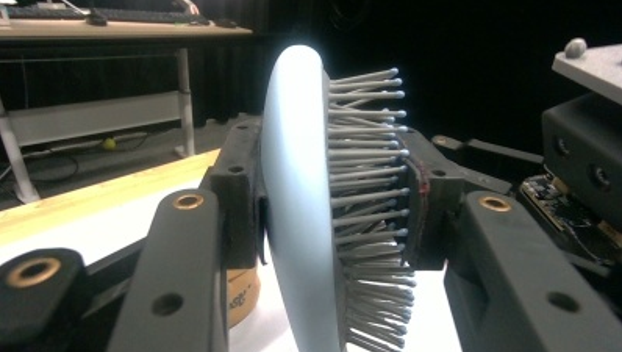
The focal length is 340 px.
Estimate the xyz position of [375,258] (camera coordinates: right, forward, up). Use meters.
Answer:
(0.018, 0.095, -0.023)

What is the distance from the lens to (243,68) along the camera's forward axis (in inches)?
83.70

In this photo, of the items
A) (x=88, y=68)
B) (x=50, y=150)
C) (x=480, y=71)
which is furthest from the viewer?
(x=50, y=150)

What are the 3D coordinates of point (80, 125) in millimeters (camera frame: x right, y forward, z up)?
(-1026, 1473, 223)

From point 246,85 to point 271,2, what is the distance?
864mm

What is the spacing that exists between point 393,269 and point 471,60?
47.92 inches

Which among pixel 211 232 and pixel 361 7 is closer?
pixel 211 232

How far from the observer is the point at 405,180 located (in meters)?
0.09

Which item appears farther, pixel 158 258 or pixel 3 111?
pixel 3 111

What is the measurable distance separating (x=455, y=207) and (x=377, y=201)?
2.1 centimetres

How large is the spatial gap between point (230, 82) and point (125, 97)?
2.251 ft

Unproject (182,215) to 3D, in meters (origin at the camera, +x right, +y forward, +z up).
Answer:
(-0.027, 0.070, -0.008)

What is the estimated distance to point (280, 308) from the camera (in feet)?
0.98

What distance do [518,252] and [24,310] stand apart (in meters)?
0.08

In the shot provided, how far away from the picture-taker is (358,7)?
1.39m

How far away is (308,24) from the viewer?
143.0 cm

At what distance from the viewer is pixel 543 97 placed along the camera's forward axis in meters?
1.00

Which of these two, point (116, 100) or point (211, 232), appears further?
point (116, 100)

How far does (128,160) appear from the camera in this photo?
5.888 ft

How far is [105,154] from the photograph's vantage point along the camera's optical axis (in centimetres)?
182.1

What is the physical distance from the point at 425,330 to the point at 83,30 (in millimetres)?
1169

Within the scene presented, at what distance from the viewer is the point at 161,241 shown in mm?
62

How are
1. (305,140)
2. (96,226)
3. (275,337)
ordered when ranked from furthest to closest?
1. (96,226)
2. (275,337)
3. (305,140)
